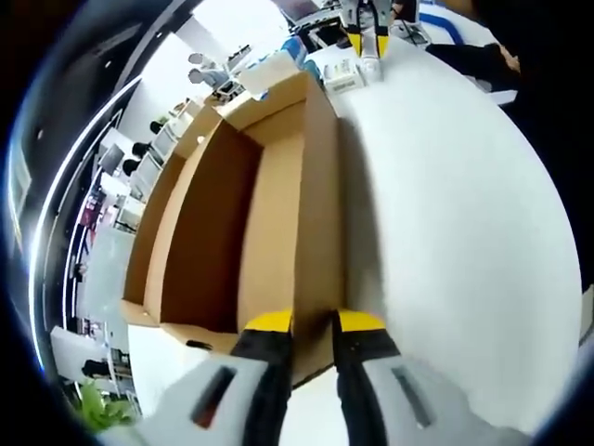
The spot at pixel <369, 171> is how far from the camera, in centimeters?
approximately 19.7 centimeters

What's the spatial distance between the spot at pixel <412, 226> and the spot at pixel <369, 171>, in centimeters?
approximately 7.6 centimeters

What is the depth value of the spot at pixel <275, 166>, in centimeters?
approximately 26.8 centimeters

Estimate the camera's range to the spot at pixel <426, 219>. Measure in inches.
approximately 5.9 inches

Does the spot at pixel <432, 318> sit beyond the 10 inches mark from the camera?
no

